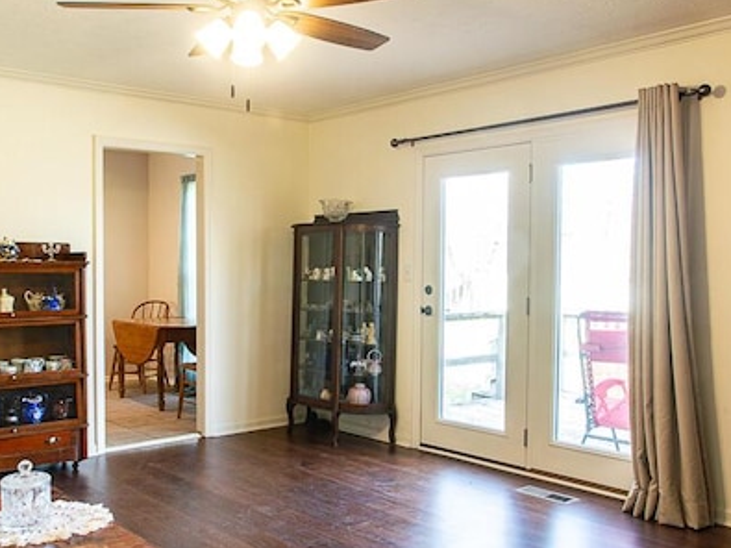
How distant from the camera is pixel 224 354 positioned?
5681 millimetres

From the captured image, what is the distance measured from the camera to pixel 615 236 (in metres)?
4.24

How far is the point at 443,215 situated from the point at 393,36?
1.48 metres

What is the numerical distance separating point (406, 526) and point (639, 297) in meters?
1.60

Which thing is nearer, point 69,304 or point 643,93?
point 643,93

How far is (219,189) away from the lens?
565cm

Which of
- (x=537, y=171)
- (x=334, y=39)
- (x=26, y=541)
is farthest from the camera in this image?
(x=537, y=171)

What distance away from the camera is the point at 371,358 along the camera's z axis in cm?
545

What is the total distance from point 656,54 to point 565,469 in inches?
89.8

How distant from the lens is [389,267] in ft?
17.9

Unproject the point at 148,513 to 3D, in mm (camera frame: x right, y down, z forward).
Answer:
(-1080, 1195, 3841)

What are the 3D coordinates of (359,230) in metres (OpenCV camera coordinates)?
(-0.04, -0.30, 5.43)

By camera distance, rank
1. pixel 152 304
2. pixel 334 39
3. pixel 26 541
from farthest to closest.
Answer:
pixel 152 304 > pixel 334 39 > pixel 26 541

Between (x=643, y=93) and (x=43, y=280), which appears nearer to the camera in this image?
(x=643, y=93)

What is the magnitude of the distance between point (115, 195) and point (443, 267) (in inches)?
172

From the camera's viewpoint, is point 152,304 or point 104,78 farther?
point 152,304

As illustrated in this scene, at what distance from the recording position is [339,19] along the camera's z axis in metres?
3.70

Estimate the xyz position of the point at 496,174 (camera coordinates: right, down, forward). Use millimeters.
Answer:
(801, -604, 4841)

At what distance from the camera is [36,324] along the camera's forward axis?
452 centimetres

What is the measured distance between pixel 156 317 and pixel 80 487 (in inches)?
136

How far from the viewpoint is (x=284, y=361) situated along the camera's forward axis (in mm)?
6009

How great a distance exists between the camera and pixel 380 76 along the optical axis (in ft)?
16.0

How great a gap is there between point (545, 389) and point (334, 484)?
1330 millimetres
